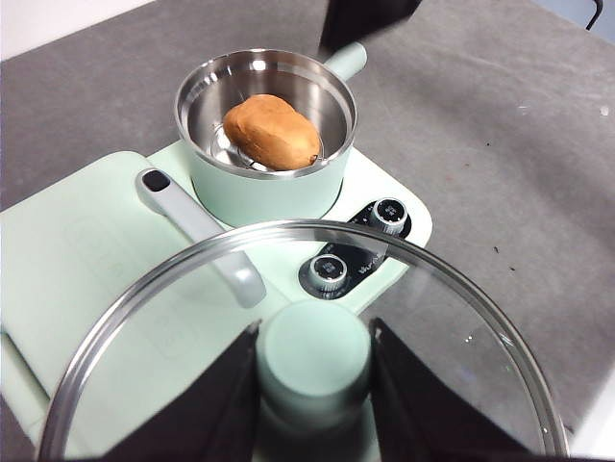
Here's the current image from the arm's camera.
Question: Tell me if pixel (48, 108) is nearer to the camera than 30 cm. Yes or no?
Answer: no

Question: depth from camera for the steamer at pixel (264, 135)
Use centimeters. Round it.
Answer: 37

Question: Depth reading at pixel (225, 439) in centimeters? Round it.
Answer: 9

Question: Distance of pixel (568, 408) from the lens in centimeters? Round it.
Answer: 40

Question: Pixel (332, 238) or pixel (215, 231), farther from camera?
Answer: pixel (215, 231)

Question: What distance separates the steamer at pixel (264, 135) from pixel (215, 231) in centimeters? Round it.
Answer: 10

